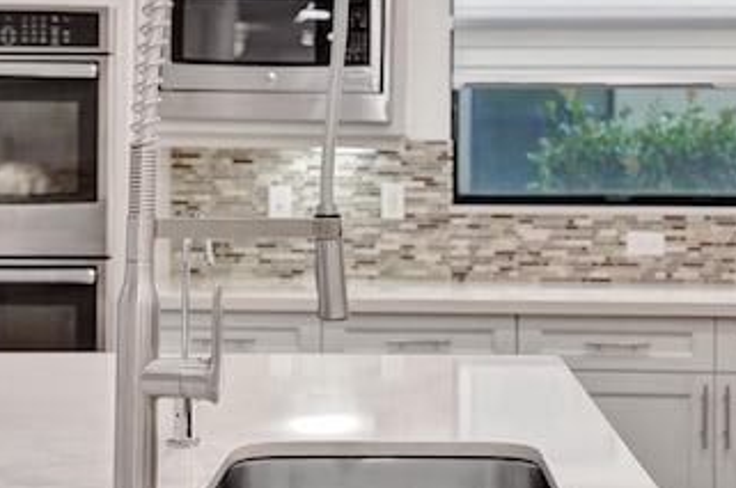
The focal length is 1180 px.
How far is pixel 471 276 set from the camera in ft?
12.5

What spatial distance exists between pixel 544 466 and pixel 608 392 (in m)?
1.81

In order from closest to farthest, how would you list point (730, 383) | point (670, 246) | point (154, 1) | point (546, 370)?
point (154, 1) < point (546, 370) < point (730, 383) < point (670, 246)

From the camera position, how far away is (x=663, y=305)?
124 inches

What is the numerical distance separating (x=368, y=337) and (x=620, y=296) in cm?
70

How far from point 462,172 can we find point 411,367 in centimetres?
186

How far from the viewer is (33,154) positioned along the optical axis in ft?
10.6

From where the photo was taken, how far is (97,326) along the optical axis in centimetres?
324

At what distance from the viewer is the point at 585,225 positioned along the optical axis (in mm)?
3783

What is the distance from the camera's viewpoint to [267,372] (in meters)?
2.06

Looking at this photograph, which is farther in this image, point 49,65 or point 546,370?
point 49,65

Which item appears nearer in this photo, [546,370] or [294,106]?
[546,370]

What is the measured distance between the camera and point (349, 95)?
3341 millimetres

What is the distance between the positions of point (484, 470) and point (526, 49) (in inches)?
97.8

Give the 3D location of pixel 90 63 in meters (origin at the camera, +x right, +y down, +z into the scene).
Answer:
(-0.76, -0.49, 3.22)

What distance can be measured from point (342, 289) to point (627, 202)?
271 centimetres

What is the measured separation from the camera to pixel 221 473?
141 cm

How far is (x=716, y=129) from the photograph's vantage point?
12.6 ft

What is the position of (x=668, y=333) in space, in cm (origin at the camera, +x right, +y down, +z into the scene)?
(80, 24, 317)

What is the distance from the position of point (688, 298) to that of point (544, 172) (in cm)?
83

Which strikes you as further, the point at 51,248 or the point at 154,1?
the point at 51,248

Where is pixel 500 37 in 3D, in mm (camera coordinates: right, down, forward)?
(431, -669, 3805)

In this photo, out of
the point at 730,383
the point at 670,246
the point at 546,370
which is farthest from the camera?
the point at 670,246
